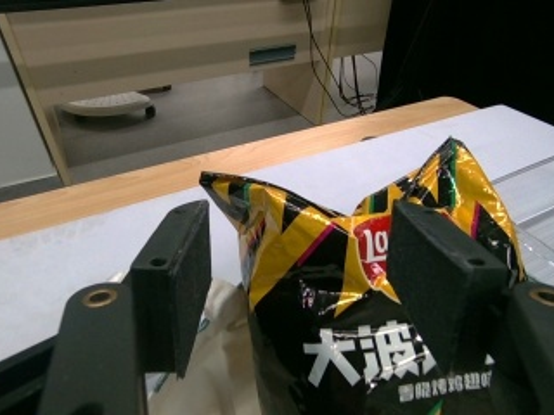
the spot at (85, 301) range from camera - 6.6 centimeters
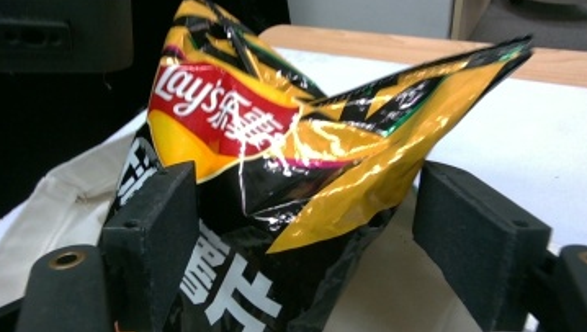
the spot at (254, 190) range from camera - 10.2 centimeters
